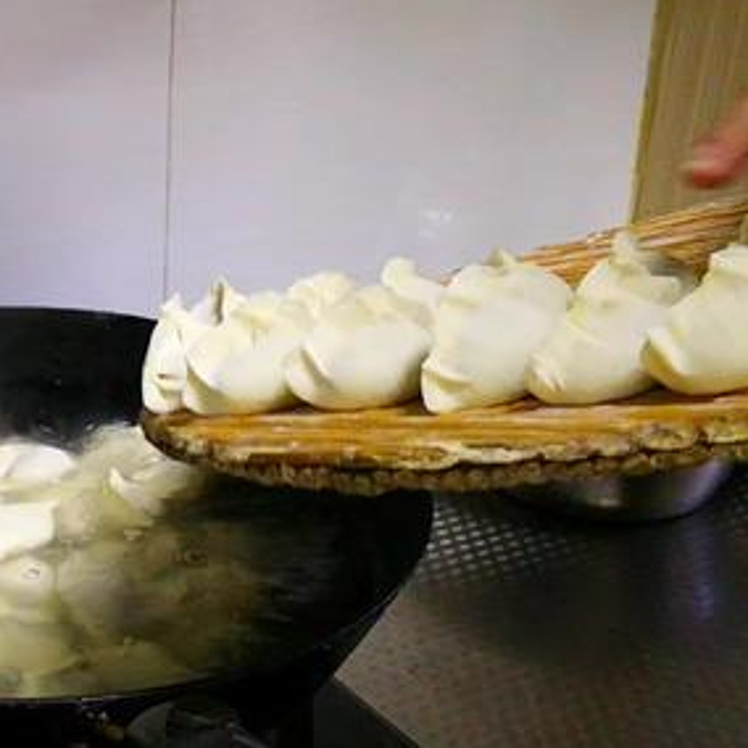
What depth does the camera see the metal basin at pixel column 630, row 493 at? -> 1124 millimeters
